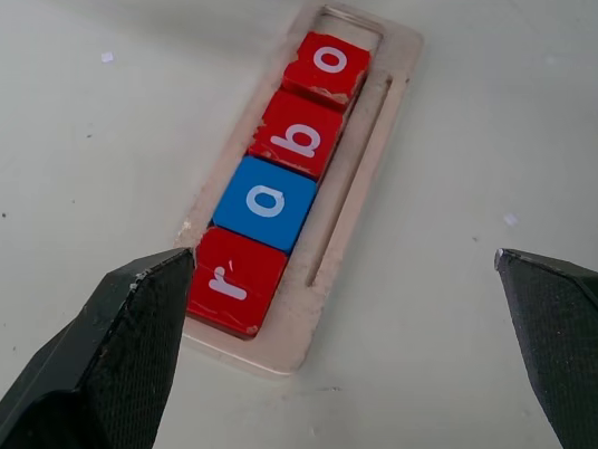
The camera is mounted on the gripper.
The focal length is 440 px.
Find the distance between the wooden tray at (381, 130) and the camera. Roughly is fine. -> 19 cm
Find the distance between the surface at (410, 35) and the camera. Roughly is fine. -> 21 cm
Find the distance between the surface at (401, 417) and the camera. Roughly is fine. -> 15 cm
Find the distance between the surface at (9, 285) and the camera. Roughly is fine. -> 16 cm
